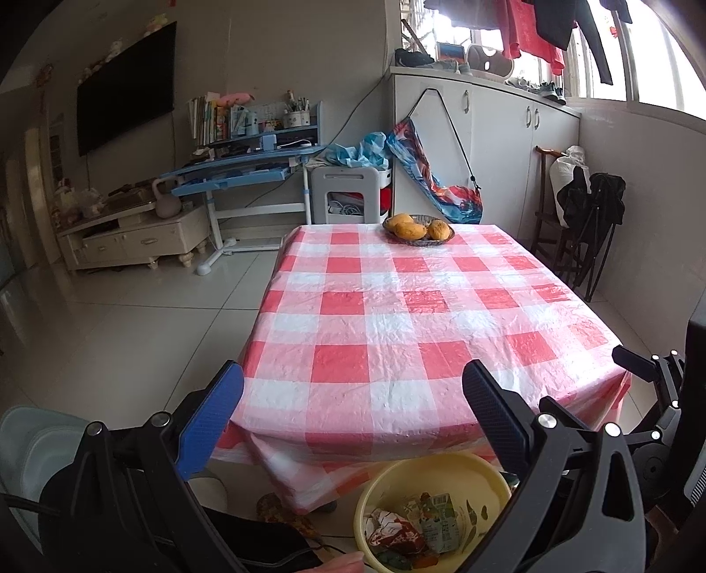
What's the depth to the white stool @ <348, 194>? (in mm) 1297 mm.
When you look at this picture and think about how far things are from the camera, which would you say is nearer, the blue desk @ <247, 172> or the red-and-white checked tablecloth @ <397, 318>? The red-and-white checked tablecloth.
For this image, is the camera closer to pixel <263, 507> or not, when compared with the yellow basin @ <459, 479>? No.
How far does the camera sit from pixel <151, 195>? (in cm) 121.5 cm.
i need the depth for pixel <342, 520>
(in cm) 40.8 cm.
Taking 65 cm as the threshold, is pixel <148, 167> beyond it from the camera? Yes.
